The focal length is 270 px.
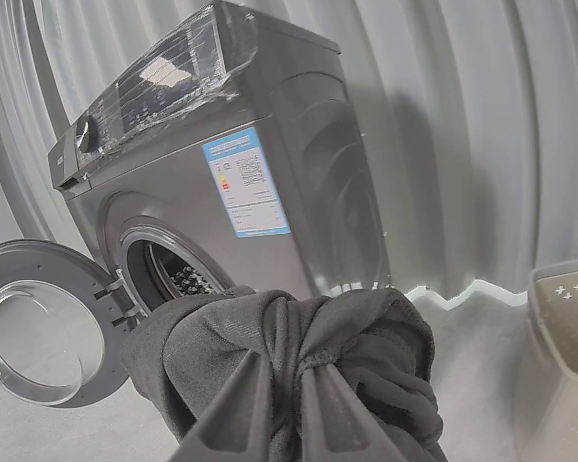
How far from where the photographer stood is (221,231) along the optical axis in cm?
31.6

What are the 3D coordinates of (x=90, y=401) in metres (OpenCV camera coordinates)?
(-0.505, 0.457, 0.549)

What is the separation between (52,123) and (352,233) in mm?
1650

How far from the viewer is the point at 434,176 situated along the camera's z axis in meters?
0.689

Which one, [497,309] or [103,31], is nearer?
[497,309]

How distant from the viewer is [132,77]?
0.877 feet

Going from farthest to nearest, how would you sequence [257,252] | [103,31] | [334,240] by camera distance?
[103,31]
[334,240]
[257,252]

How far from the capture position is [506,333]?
657mm

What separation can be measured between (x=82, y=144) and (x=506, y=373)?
1.035 meters

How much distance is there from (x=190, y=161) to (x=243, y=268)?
14.2 cm

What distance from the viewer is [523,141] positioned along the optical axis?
542mm

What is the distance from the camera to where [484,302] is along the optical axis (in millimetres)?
799

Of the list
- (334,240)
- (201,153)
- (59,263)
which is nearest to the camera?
(201,153)

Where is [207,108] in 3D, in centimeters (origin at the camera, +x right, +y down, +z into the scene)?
(-7.9, -11.7, 23.9)

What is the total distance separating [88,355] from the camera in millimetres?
535

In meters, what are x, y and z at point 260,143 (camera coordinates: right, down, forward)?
(-0.026, -0.080, 0.240)

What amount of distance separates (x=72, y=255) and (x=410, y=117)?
0.894 meters

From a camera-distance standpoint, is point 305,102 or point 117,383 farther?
point 117,383

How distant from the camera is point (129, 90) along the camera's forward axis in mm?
275

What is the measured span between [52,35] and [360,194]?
1754 millimetres

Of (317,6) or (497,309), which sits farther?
(497,309)

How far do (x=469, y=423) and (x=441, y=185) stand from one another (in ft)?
1.972

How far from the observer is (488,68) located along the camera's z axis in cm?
52.5
